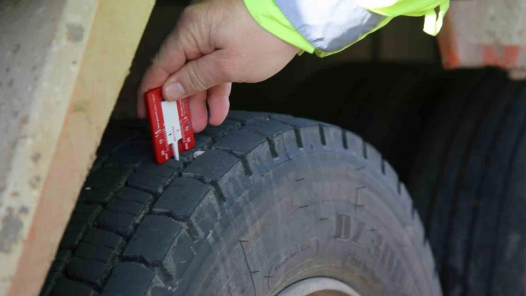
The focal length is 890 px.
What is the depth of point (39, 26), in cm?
62.2
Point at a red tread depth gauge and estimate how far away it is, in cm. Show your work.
Pixel: (168, 125)
Edges: (158, 87), (177, 160)
Apparent span = √((177 - 158)² + (160 - 87)²) = 75 px
Physical span ≈ 6.6 cm
Depth = focal length · physical span / apparent span = 890 · 6.6 / 75 = 78.3 cm
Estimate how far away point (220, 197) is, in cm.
74.4
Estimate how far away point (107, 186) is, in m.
0.766
